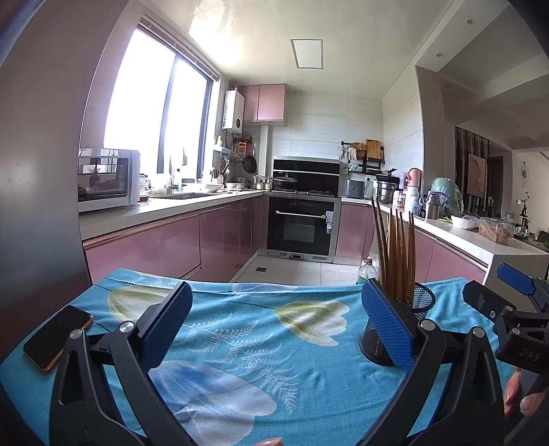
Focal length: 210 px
Left/right direction to push the white microwave at column 108, row 178 to the black oven at column 302, row 226: right.
toward the black oven at column 302, row 226, the camera-relative depth direction for the white microwave at column 108, row 178: farther
